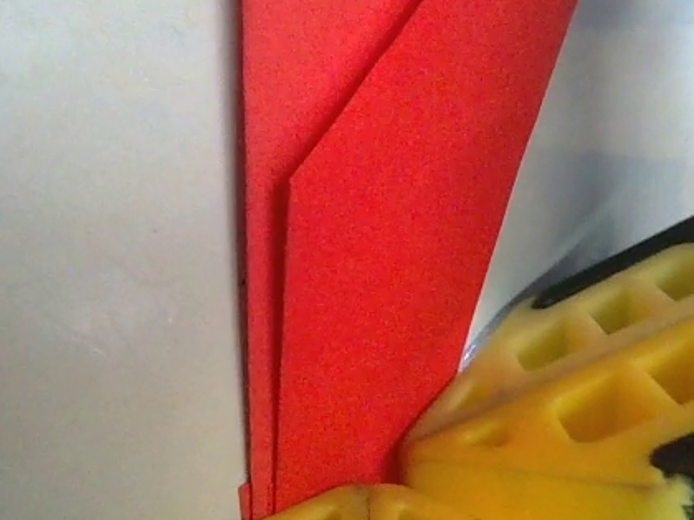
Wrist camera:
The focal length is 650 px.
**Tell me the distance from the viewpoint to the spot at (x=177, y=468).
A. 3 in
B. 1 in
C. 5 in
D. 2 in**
A

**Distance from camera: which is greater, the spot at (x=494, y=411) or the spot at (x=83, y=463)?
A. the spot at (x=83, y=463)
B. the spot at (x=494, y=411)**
B

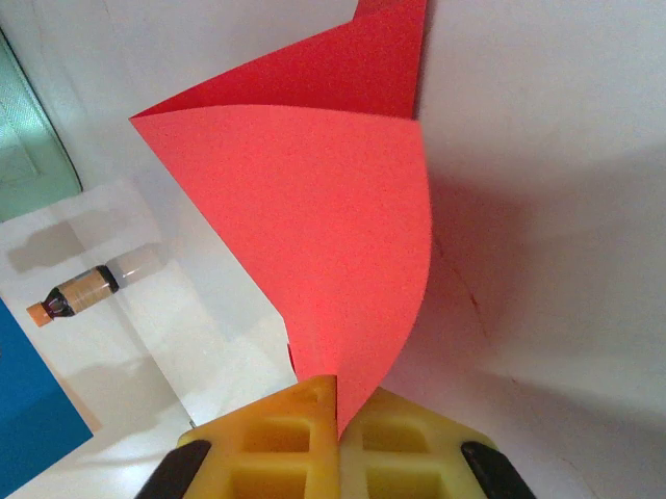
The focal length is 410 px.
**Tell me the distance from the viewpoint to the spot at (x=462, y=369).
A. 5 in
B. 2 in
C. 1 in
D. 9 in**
A

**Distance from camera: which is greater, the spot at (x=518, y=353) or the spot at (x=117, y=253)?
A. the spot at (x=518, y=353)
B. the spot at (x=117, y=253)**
B

